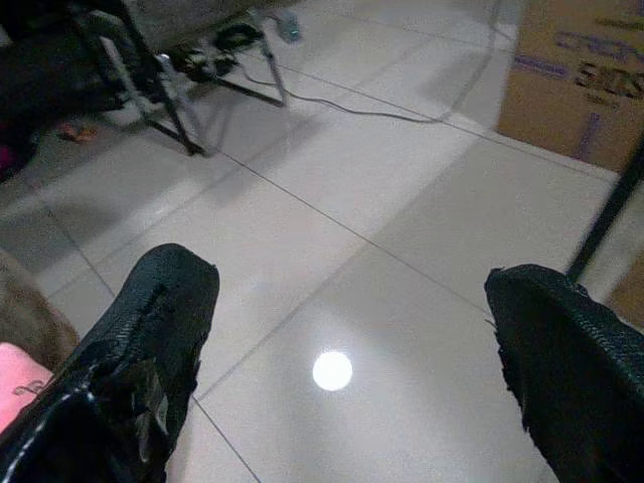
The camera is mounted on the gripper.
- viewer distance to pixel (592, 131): 104.6 cm
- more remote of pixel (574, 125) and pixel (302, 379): pixel (574, 125)
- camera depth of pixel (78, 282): 112.1 cm
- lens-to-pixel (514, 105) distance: 115.7 cm
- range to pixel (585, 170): 108.7 cm
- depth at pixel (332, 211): 114.1 cm
